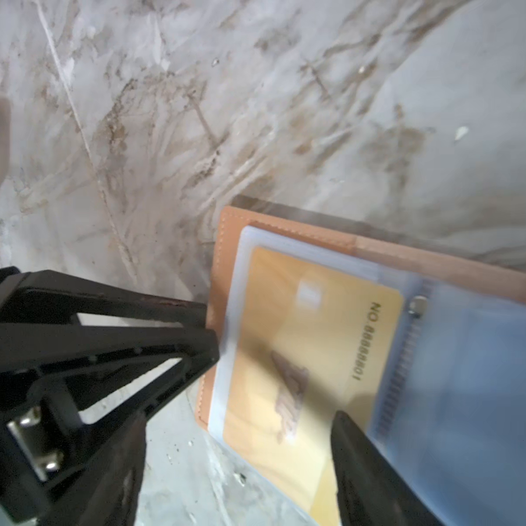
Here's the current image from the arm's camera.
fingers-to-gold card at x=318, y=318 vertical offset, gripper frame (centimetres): up by 2.6
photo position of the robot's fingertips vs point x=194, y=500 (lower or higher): higher
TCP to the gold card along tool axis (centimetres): 2.0
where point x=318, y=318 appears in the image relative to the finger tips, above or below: above
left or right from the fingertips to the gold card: right
